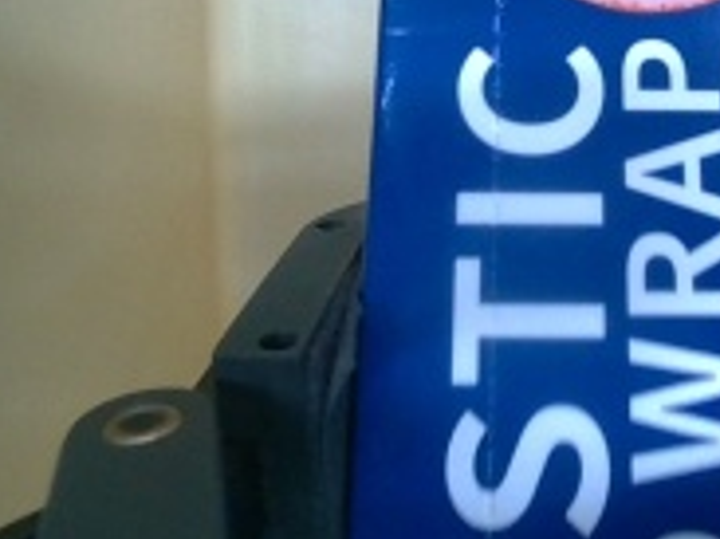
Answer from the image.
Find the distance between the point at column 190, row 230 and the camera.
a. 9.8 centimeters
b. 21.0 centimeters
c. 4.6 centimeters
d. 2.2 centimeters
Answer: b
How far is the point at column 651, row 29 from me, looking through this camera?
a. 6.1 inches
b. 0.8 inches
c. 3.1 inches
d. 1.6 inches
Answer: c
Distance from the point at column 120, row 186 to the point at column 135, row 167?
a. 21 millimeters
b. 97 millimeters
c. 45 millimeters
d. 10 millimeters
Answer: d
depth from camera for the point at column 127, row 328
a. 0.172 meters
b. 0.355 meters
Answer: a
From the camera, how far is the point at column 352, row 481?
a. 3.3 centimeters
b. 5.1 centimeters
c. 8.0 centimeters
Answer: c
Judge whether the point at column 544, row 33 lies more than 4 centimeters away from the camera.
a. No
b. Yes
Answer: b
